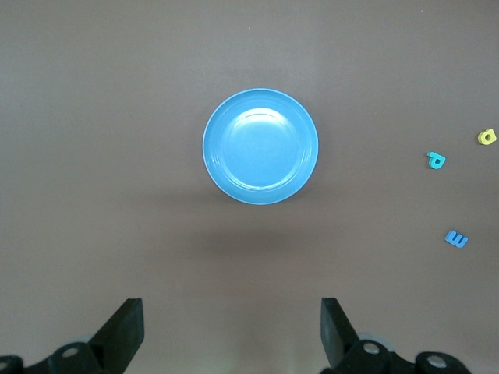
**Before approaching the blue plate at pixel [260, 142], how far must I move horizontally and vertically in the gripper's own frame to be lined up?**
Right 2.5 cm, then up 11.4 cm.

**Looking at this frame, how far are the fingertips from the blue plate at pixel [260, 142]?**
39.4 cm.

